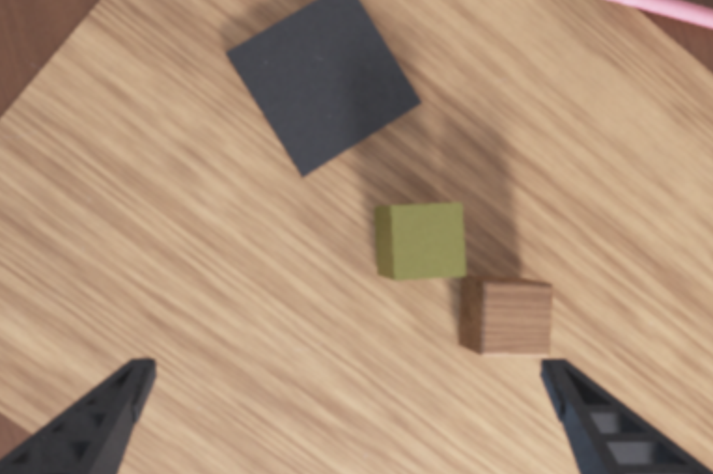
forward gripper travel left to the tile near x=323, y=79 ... 283 mm
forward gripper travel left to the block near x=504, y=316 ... 224 mm
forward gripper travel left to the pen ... 336 mm
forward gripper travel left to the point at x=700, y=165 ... 316 mm
